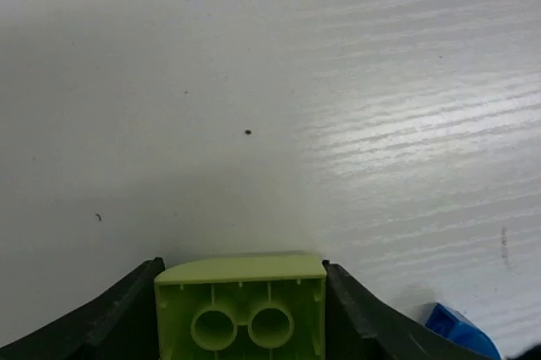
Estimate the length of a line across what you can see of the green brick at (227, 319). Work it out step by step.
True span ≈ 4.4 cm
Edges: (158, 322), (322, 315)
Span in pixels = sqrt((322 - 158)^2 + (322 - 315)^2) = 164 px
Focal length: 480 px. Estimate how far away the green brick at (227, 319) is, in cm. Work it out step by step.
Distance from the camera = focal length * true span / span in pixels = 480 * 4.4 / 164 = 12.9 cm
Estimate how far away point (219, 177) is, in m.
0.147
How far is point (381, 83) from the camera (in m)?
0.144
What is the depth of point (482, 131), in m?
0.149
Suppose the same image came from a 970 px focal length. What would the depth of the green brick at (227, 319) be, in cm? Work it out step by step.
Distance from the camera = focal length * true span / span in pixels = 970 * 4.4 / 164 = 26.0 cm
